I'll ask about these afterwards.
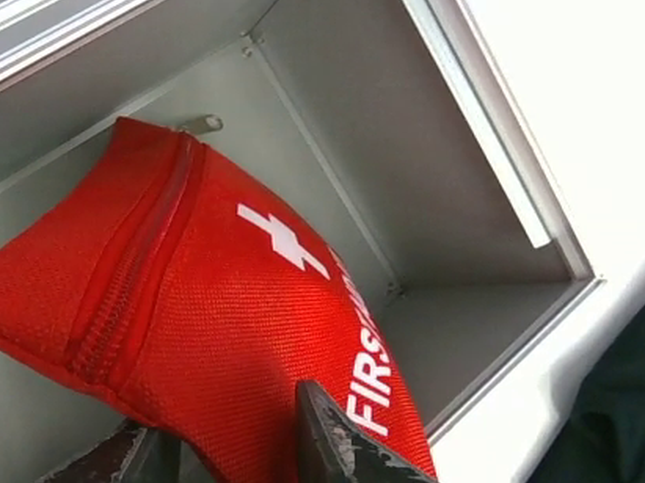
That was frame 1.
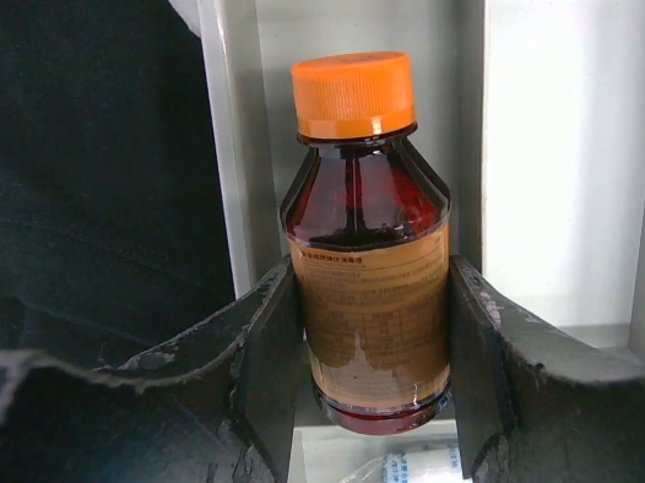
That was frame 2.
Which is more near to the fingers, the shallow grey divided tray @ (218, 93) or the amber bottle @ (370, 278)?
amber bottle
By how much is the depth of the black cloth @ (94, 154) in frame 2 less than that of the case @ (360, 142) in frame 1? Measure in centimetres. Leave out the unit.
12.8
